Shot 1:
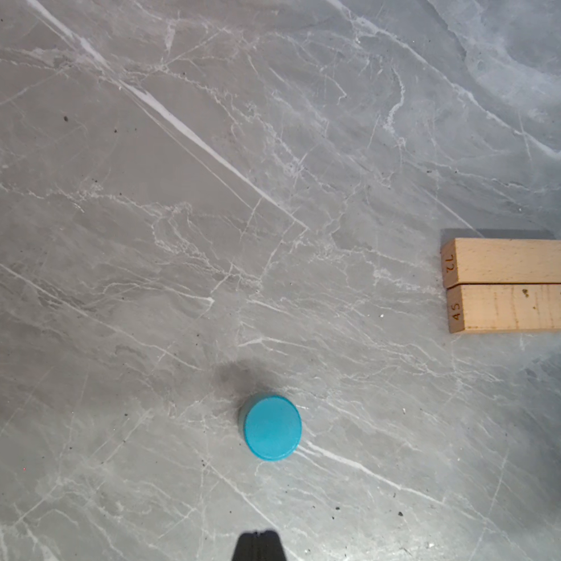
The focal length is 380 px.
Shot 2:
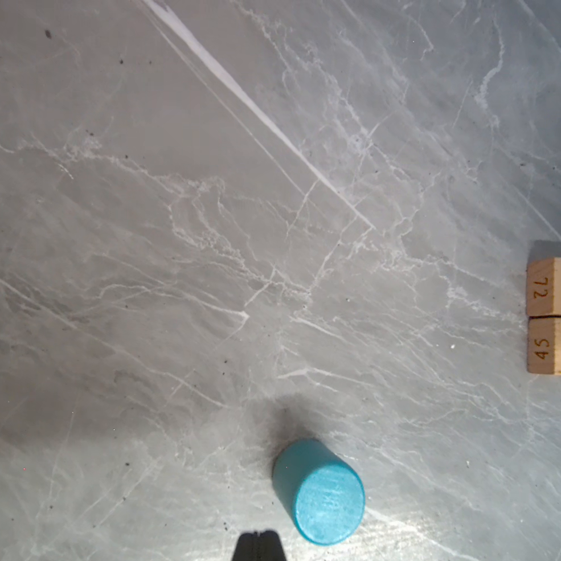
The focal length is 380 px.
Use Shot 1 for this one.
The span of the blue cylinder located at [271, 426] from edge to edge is 29 mm.
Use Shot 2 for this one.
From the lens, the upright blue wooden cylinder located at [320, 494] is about 137 mm away.
